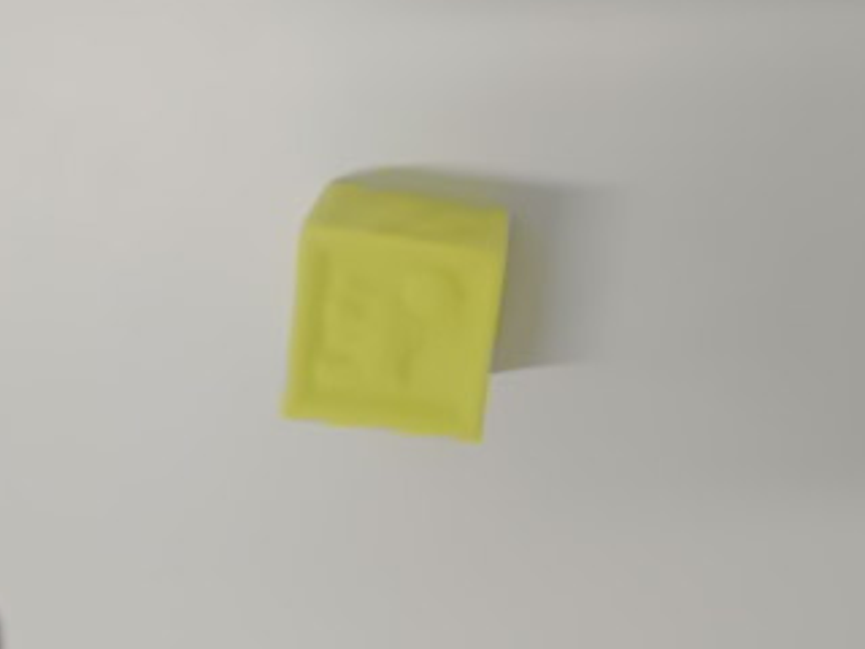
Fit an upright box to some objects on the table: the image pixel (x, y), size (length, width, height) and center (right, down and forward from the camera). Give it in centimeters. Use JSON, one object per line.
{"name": "yellow cube", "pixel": [398, 296], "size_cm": [5.7, 5.3, 5.2], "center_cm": [-0.8, -0.7, 38.5]}

